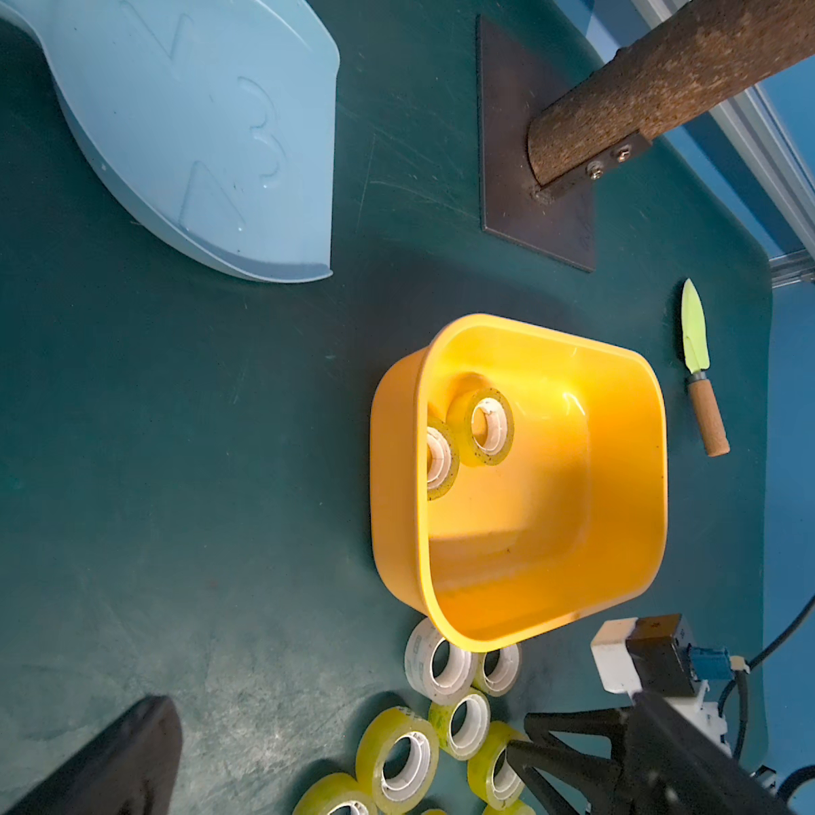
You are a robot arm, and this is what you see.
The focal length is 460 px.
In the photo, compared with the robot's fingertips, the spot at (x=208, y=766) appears lower.
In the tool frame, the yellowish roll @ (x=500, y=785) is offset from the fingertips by 6.6 cm right, 25.3 cm down and 11.5 cm forward.
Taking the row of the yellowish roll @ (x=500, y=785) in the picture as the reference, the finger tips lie above it.
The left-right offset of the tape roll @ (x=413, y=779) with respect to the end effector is 0.6 cm right.
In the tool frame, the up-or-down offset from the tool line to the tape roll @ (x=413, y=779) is 19.8 cm down.
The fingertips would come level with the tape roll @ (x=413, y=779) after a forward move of 9.0 cm.
